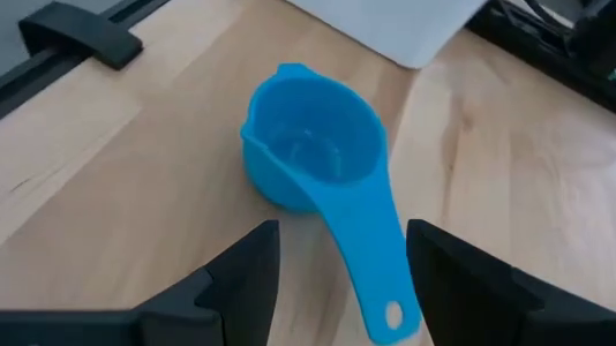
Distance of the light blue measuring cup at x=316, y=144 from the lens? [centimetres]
21.2 centimetres
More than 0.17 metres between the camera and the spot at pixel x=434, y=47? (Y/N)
Y
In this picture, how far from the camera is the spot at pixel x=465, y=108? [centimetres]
30.1 centimetres
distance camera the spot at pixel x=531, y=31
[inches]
14.6 inches
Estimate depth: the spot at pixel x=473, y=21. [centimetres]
37.4 centimetres
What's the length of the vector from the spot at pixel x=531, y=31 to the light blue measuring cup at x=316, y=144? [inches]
11.8 inches
